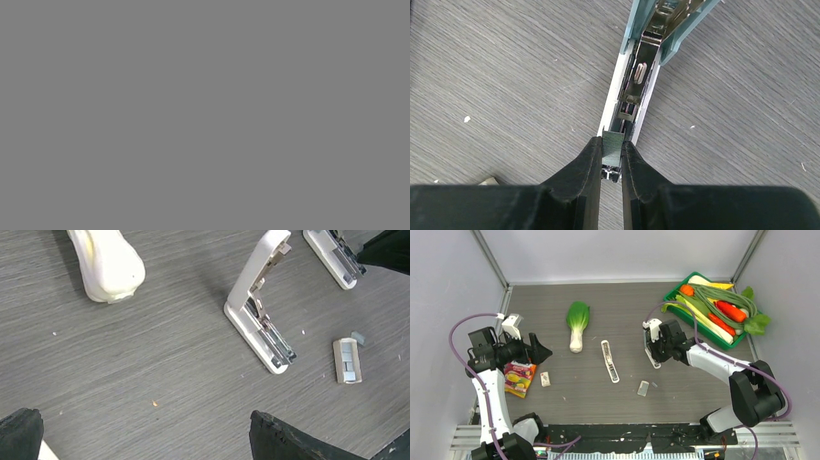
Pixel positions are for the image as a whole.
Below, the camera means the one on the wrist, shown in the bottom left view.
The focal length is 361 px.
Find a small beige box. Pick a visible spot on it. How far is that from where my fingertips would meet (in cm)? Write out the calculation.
Where the fingertips would meet: at (144, 418), depth ≈ 14.9 cm
Small beige box: at (346, 359), depth ≈ 45.7 cm
Ahead = object depth − fingertip depth = 45.7 − 14.9 = 30.8 cm
Right of the fingertips ≈ 25.1 cm
Down from the fingertips ≈ -3.7 cm
Distance = √(ahead² + right² + down²) = √(30.8² + 25.1² + (-3.7)²) = 39.9 cm
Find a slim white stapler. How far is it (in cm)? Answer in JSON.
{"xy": [259, 300], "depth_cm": 37.3}
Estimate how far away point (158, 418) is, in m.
0.36
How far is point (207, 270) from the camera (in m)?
0.41
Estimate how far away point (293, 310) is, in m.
0.45
